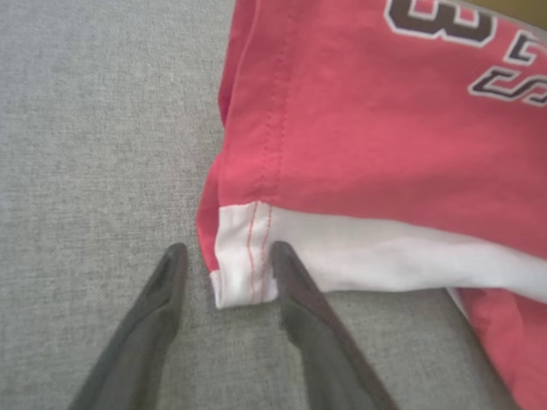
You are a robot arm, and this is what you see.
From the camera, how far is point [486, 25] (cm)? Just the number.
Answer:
9.9
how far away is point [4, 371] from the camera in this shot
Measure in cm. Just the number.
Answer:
6.8
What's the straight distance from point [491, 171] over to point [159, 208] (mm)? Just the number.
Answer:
114
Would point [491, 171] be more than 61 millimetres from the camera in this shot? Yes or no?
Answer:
Yes.
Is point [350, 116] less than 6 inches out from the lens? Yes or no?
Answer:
Yes.
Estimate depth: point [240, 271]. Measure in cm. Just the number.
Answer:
9.7
